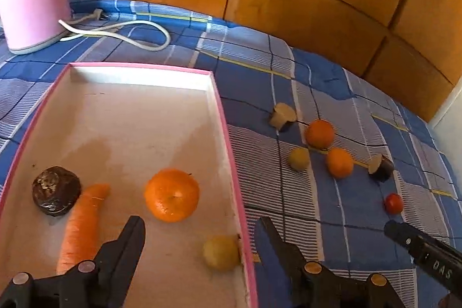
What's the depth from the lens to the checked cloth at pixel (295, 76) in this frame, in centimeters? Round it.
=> 38 centimeters
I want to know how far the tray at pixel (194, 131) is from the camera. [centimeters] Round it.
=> 25 centimeters
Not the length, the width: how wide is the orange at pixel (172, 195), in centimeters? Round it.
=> 4 centimeters
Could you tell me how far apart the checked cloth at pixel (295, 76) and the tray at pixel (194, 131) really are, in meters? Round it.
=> 0.25 meters
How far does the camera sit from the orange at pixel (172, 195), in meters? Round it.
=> 0.17 meters
